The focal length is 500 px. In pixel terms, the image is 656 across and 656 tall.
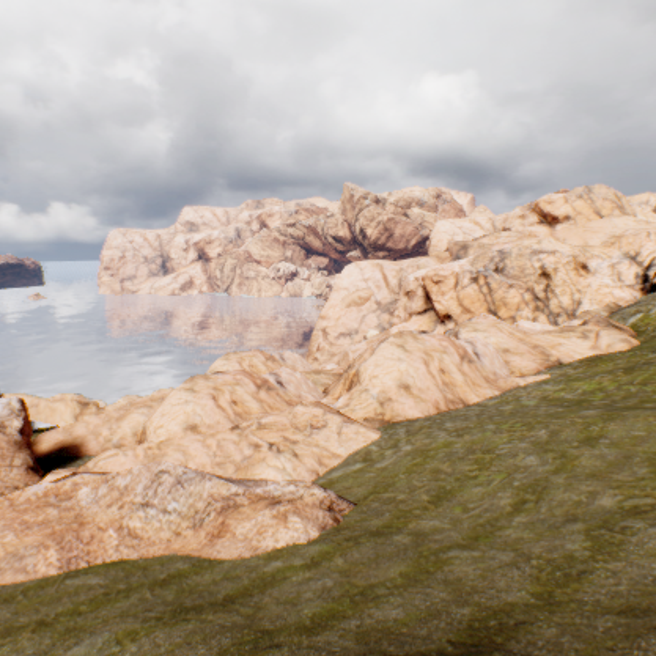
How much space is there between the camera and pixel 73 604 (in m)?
13.6

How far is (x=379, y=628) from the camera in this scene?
9.80 meters

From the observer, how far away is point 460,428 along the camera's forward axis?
1094 inches

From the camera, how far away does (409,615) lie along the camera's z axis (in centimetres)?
1032

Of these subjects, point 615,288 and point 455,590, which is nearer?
point 455,590

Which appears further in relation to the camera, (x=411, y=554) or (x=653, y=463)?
(x=653, y=463)

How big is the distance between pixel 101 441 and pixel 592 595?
40754 millimetres

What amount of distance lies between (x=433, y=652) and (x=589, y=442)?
15.8 metres

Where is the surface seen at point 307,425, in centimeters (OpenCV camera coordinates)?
(-132, 542, 2966)

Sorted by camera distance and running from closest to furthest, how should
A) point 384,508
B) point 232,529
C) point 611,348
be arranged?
point 232,529 < point 384,508 < point 611,348

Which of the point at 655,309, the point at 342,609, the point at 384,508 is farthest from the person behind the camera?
the point at 655,309

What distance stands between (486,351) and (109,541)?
36460 millimetres

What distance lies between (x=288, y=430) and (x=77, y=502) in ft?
38.8

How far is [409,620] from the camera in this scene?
10053 mm

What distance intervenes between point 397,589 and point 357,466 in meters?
14.1

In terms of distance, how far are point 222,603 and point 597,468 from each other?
13.4 meters

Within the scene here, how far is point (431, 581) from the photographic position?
12343mm

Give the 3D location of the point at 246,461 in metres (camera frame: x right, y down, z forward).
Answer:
(-4.26, 6.62, 26.16)

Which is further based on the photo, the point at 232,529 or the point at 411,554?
the point at 232,529

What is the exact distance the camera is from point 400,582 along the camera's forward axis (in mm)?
12525

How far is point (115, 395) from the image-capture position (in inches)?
2966

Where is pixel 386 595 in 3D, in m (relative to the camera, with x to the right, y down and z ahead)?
(1.18, 5.68, 11.76)

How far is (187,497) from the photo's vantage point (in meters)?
19.3
